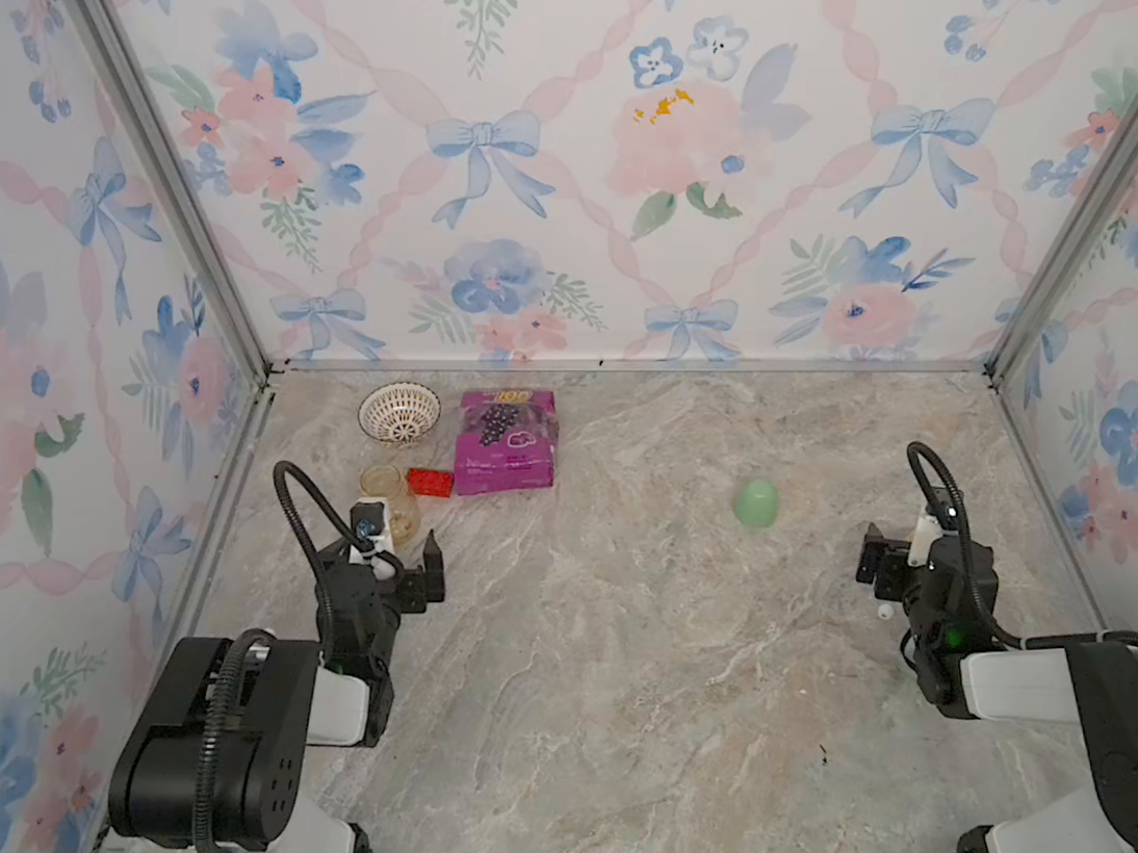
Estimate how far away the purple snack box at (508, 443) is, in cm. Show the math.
Edge pixels: (455, 443), (561, 443)
Actual size ≈ 14.6 cm
Apparent size = 561 - 455 = 106 px
Focal length ≈ 780 px
Depth = focal length × actual size / apparent size = 780 × 14.6 / 106 = 107.4 cm
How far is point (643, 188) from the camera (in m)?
1.04
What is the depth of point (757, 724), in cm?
88.3
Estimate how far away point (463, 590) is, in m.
0.99
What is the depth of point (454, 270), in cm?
114.0
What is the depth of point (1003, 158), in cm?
100.5
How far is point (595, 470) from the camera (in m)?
1.11
